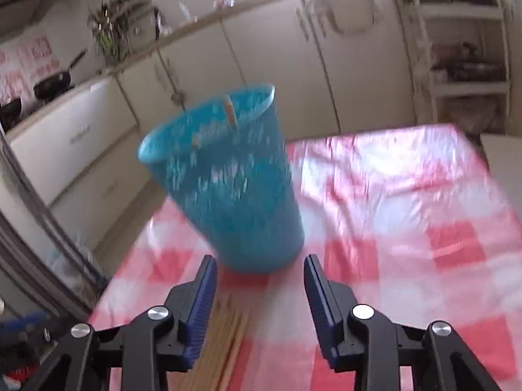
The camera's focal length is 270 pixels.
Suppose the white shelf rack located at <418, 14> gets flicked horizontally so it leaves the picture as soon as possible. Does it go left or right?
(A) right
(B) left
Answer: (A) right
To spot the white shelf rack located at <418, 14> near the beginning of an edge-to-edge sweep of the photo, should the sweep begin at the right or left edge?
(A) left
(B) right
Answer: (B) right
